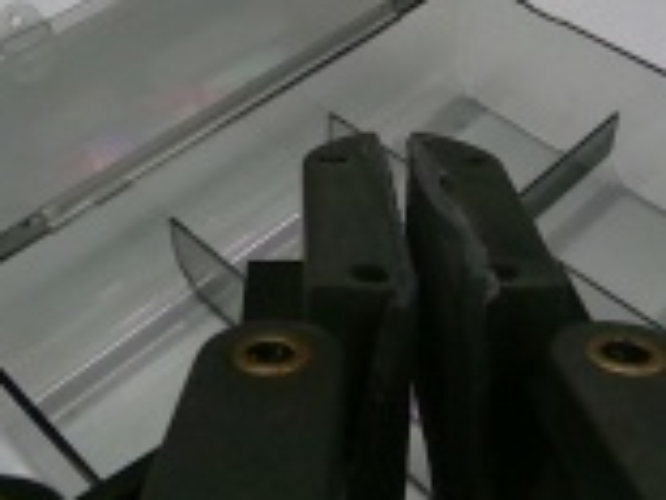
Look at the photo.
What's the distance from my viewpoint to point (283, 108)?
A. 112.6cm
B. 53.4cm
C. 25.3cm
C. 25.3cm
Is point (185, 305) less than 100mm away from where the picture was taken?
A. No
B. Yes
A. No
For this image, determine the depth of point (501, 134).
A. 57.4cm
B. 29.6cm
B. 29.6cm
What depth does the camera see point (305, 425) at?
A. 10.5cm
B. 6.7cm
B. 6.7cm
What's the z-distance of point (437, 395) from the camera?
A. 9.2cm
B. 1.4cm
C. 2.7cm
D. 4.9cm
A. 9.2cm
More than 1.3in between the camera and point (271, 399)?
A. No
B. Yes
B. Yes
